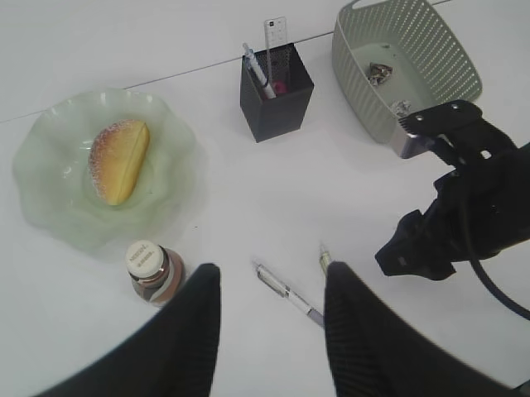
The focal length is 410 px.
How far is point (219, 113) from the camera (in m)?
0.610
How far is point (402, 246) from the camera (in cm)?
39.3
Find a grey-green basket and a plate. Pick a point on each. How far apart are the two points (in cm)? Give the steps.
Grey-green basket: pixel (403, 35), depth ≈ 66.0 cm
Plate: pixel (60, 202), depth ≈ 51.4 cm
Offset across the image ≈ 54.7 cm
Depth offset = 66.0 − 51.4 = 14.6 cm
Distance = √(offset across the image² + depth offset²) = √(54.7² + 14.6²) = 56.6 cm
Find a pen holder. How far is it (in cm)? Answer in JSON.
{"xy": [277, 116], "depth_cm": 54.3}
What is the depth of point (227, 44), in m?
0.660
